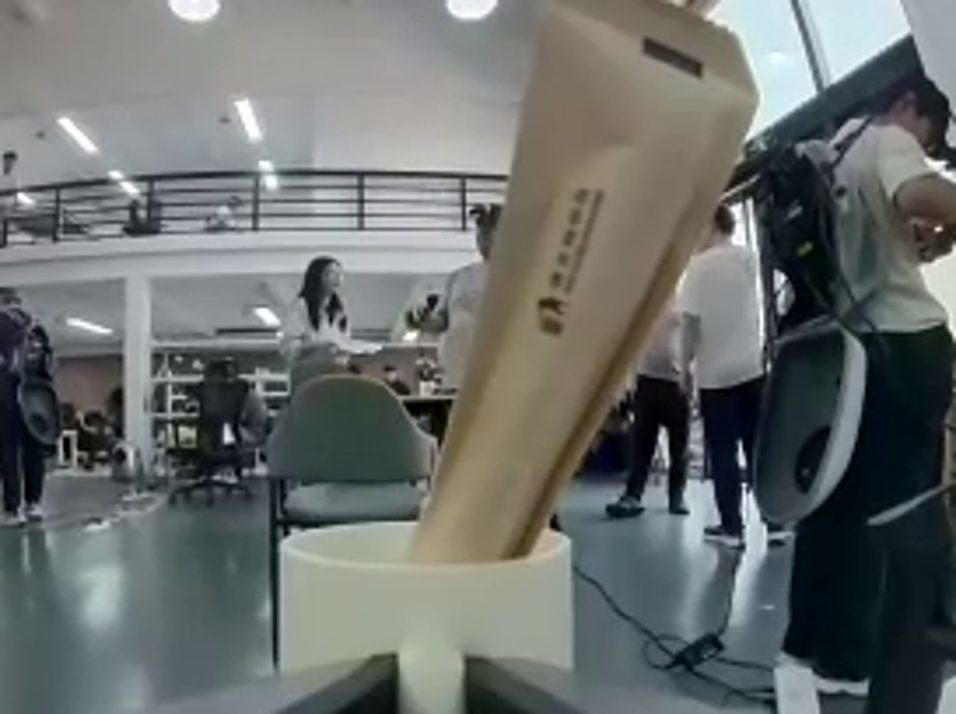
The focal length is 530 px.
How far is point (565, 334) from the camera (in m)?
0.103
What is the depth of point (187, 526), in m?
3.148
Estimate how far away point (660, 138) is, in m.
0.091
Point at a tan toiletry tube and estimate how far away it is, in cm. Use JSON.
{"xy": [639, 92], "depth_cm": 8.9}
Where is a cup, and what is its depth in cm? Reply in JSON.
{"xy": [351, 589], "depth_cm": 11.1}
